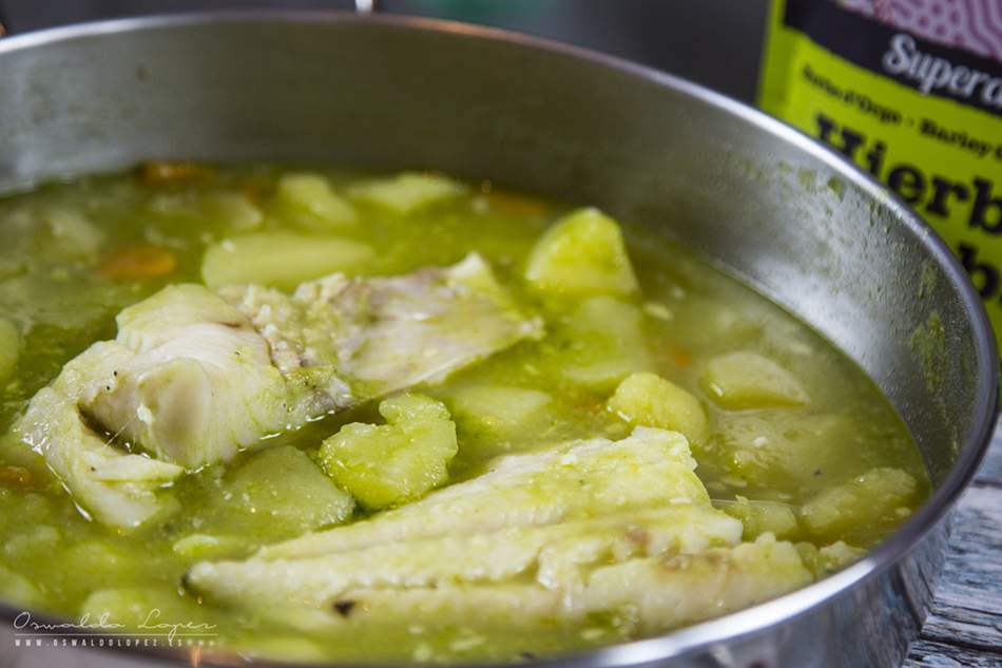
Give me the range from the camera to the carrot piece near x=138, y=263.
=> 22.0 in
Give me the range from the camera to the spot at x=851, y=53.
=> 22.7 in
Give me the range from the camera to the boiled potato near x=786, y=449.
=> 19.6 in
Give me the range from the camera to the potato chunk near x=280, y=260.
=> 21.9 in
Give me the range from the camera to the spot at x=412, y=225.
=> 23.3 in
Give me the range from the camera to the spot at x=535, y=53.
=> 23.2 in
